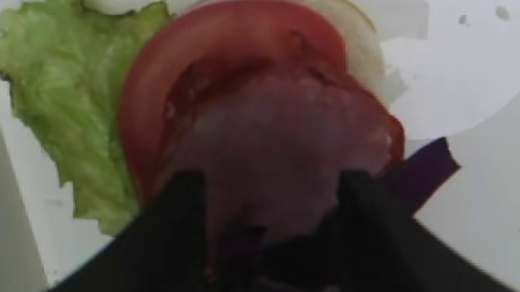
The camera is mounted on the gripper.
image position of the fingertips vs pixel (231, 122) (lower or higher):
lower
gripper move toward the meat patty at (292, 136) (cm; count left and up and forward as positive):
(+0, +1, +2)
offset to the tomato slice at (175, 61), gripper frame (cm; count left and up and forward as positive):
(+2, +2, +3)
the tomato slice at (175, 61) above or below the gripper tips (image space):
above
